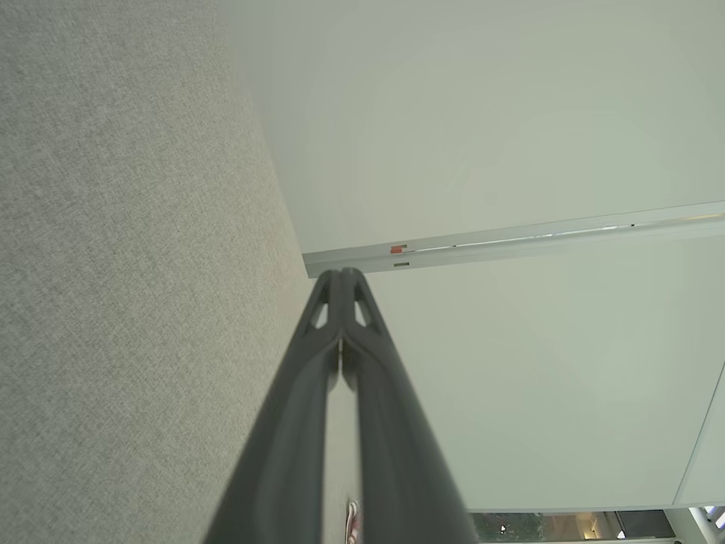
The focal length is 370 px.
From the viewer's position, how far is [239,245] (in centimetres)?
30.5

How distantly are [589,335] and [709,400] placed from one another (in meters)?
0.369

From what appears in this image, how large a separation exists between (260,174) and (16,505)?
31.4 centimetres

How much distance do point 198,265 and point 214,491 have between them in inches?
6.08

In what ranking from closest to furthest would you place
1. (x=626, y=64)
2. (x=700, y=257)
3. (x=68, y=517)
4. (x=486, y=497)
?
(x=68, y=517) < (x=626, y=64) < (x=700, y=257) < (x=486, y=497)

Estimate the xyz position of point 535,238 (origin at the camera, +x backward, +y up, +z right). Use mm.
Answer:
(-767, 68, 345)

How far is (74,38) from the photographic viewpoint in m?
0.161

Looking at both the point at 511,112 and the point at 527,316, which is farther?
the point at 527,316

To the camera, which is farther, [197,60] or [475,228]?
[475,228]

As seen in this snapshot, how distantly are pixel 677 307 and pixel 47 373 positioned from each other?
1035mm

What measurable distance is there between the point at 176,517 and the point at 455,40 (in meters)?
0.702

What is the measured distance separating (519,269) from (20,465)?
82.6 centimetres

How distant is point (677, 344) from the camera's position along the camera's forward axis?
0.849 m

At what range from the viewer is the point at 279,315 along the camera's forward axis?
1.234 feet

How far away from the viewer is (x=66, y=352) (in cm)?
14.9

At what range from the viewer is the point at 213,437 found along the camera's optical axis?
9.71 inches

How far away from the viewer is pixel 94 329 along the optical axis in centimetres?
16.4

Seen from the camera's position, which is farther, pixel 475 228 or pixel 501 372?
pixel 501 372

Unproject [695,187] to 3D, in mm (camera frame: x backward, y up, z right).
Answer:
(-694, 155, 606)

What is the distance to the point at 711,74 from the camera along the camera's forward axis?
597 mm

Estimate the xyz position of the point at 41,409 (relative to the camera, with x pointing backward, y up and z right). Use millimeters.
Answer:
(-138, -58, -133)

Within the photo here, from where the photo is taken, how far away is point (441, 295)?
0.862m

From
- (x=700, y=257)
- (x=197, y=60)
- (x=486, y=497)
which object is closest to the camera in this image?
(x=197, y=60)
